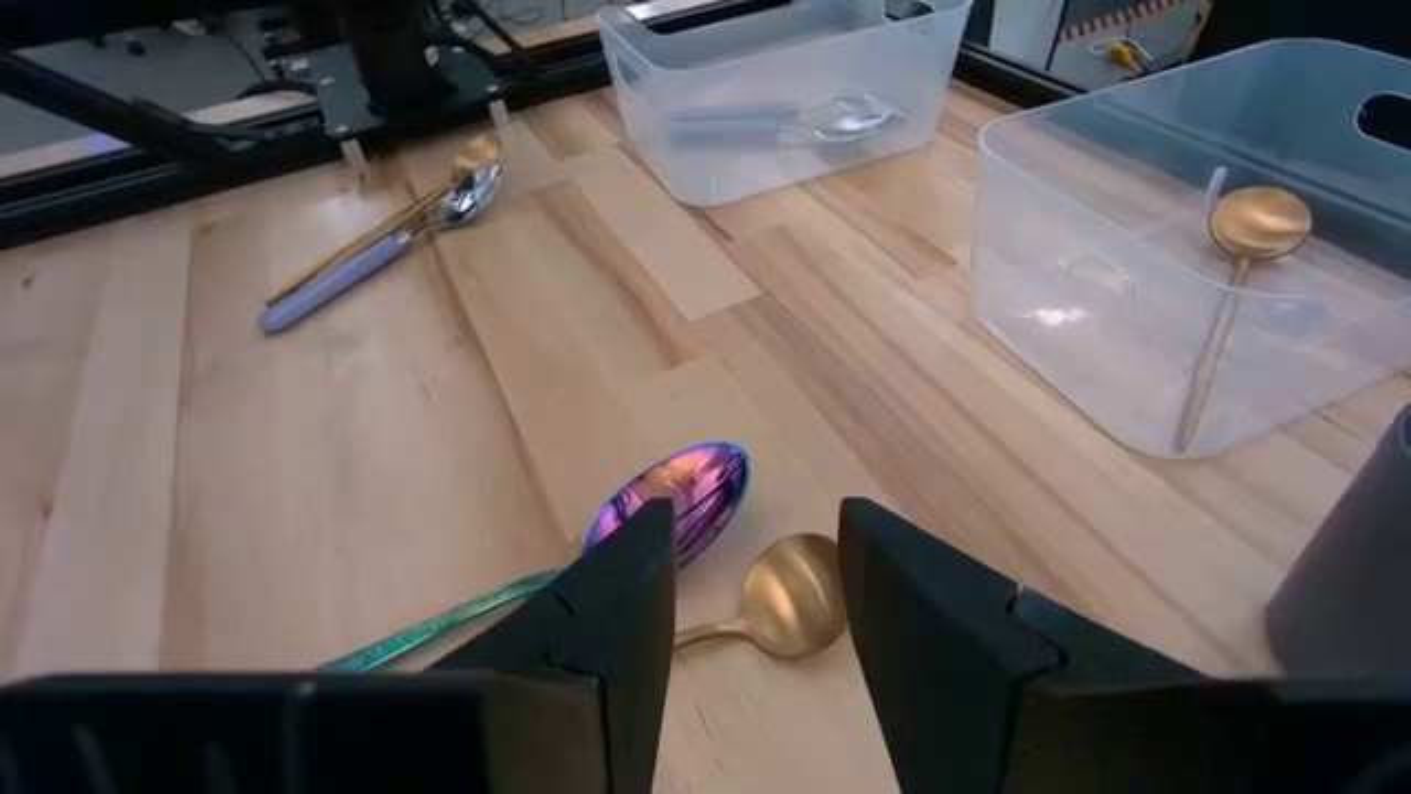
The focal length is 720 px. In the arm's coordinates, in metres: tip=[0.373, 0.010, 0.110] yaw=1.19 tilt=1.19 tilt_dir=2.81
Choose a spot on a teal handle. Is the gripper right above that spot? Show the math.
Teal handle: pixel (389, 649)
Going straight down, the gripper lands: below the image
Gap right in the image ≈ -0.124 m
Gap up in the image ≈ 0.047 m
Image right, in the arm's axes = (cos(yaw), sin(yaw)) = (cos(1.19), sin(1.19)) = (0.372, 0.928)
Image up, in the arm's axes = (-sin(yaw), cos(yaw)) = (-0.928, 0.372)
Move = gap right × image right + gap up × image up = -0.124 × (0.372, 0.928) + 0.047 × (-0.928, 0.372) = (-0.090, -0.098) m
Target = tip + move = (0.373, 0.010) + (-0.090, -0.098) = (0.283, -0.088) m
Distance to move = √((-0.090)² + (-0.098)²) = 0.133 m
Lined up (within 0.02 m)? 0.133 ≥ 0.02, so no
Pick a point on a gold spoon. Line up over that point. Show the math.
Gold spoon: pixel (1262, 219)
Going straight down, the gripper lands: below the image
Gap right in the image ≈ 0.240 m
Gap up in the image ≈ 0.236 m
Image right, in the arm's axes = (cos(yaw), sin(yaw)) = (cos(1.19), sin(1.19)) = (0.372, 0.928)
Image up, in the arm's axes = (-sin(yaw), cos(yaw)) = (-0.928, 0.372)
Move = gap right × image right + gap up × image up = 0.240 × (0.372, 0.928) + 0.236 × (-0.928, 0.372) = (-0.130, 0.311) m
Target = tip + move = (0.373, 0.010) + (-0.130, 0.311) = (0.243, 0.321) m
Distance to move = √((-0.130)² + 0.311²) = 0.337 m
Lined up before moving (within 0.02 m)? 0.337 ≥ 0.02, so no
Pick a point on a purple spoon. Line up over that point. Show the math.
Purple spoon: pixel (697, 477)
Going straight down, the gripper lands: below the image
Gap right in the image ≈ -0.022 m
Gap up in the image ≈ 0.090 m
Image right, in the arm's axes = (cos(yaw), sin(yaw)) = (cos(1.19), sin(1.19)) = (0.372, 0.928)
Image up, in the arm's axes = (-sin(yaw), cos(yaw)) = (-0.928, 0.372)
Move = gap right × image right + gap up × image up = -0.022 × (0.372, 0.928) + 0.090 × (-0.928, 0.372) = (-0.092, 0.013) m
Target = tip + move = (0.373, 0.010) + (-0.092, 0.013) = (0.281, 0.023) m
Distance to move = √((-0.092)² + 0.013²) = 0.093 m
Lined up before moving (within 0.02 m)? 0.093 ≥ 0.02, so no
